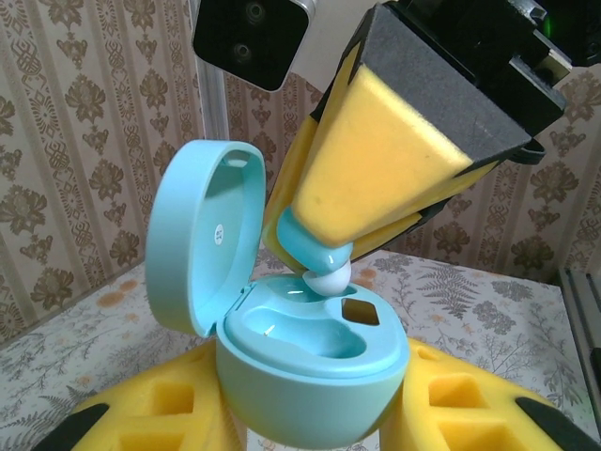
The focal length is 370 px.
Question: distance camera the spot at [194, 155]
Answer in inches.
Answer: 2.4 in from the camera.

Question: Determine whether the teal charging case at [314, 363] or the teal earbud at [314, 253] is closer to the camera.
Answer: The teal charging case, I think.

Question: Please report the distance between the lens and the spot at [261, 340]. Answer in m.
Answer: Around 0.065 m.

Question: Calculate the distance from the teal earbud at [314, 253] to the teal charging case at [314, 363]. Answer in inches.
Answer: It comes to 1.4 in.

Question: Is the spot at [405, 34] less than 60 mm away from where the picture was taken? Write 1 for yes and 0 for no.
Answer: 0

